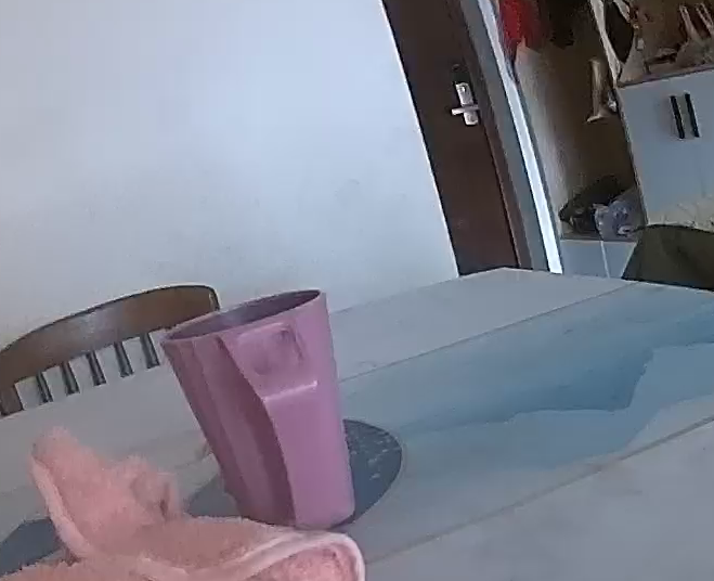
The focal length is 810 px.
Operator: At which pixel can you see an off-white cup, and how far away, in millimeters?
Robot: Not in frame.
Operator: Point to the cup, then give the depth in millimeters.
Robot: x=268, y=414, 315 millimeters
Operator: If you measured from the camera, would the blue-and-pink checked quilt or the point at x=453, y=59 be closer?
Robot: Blue-and-pink checked quilt not found.
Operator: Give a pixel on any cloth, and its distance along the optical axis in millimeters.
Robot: x=176, y=577, 241 millimeters
